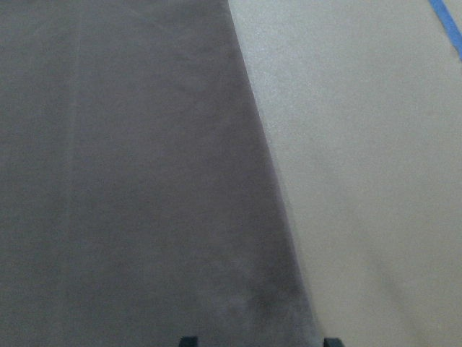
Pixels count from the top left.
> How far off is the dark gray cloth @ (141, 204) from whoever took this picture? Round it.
Relative to the camera, the dark gray cloth @ (141, 204) sits at a depth of 21 centimetres.
